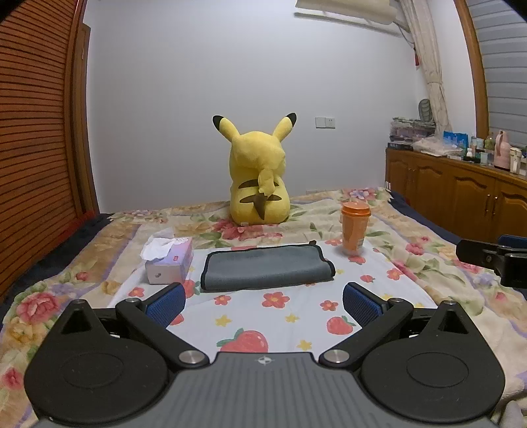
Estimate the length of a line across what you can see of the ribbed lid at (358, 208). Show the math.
Actual size ≈ 7.7 cm
Edge pixels: (341, 208), (370, 208)
Size in the image = 370 − 341 = 29 px
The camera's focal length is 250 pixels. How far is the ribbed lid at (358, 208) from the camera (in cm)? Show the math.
Distance = focal length × actual size ÷ size in the image = 250 × 7.7 ÷ 29 = 66.4 cm
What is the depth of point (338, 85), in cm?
171.5
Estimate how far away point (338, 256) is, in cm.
65.3
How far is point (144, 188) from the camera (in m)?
1.816
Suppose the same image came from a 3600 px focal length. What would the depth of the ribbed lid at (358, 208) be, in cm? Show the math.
Distance = focal length × actual size ÷ size in the image = 3600 × 7.7 ÷ 29 = 955.9 cm
